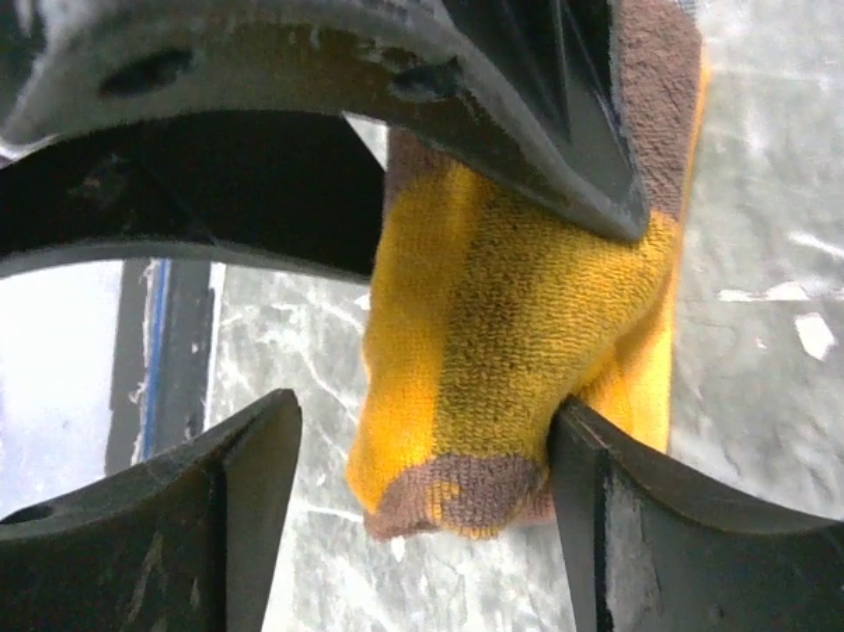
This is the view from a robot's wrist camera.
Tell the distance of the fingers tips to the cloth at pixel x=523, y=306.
Around 1.8 in, I'd say.
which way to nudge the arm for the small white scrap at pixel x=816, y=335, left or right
I'm going with right.
